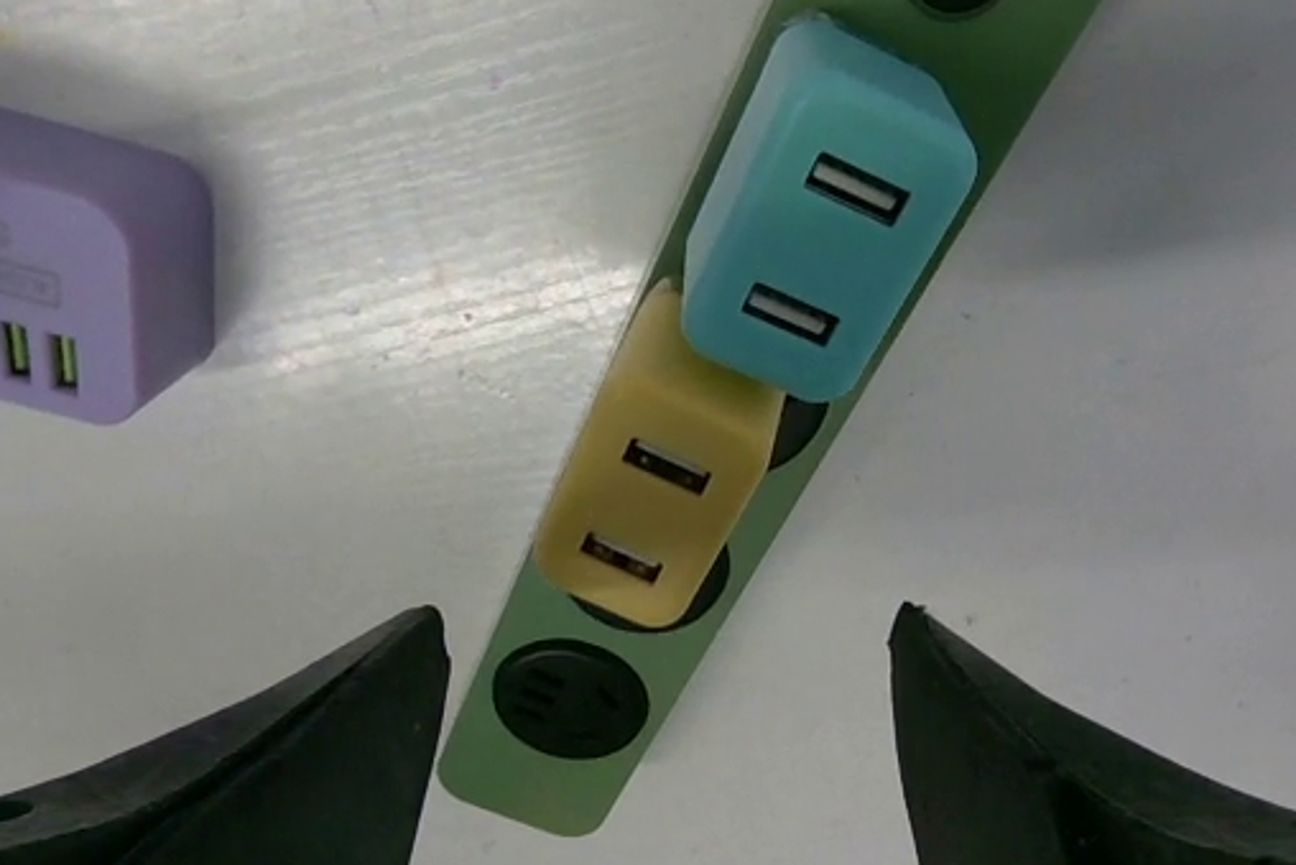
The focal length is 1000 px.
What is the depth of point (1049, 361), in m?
0.214
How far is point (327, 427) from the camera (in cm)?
23.5
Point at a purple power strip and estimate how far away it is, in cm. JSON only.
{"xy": [16, 246], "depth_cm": 18.4}
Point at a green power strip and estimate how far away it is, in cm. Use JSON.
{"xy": [531, 782], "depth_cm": 25.4}
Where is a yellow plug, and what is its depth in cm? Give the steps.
Location: (659, 493)
Edge pixels: (584, 421), (746, 502)
Size in the image = √((746 − 584)² + (502 − 421)²) = 181 px
Actual size ≈ 2.6 cm
Depth = focal length × actual size / size in the image = 1000 × 2.6 / 181 = 14.4 cm
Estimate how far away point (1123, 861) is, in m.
0.067
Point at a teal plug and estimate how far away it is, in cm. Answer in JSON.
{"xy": [827, 205], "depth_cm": 12.3}
